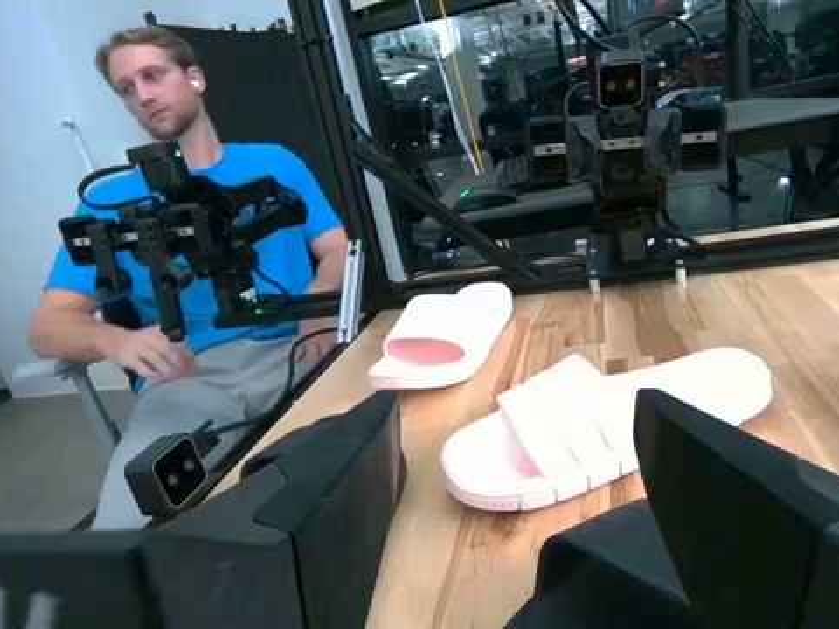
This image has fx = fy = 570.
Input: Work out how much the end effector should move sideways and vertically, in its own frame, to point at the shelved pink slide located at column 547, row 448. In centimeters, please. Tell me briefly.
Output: The gripper should go 4cm right and 15cm down.
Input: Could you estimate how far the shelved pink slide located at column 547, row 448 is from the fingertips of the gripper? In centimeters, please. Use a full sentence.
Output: The distance separating the shelved pink slide located at column 547, row 448 from the fingertips is 26cm.
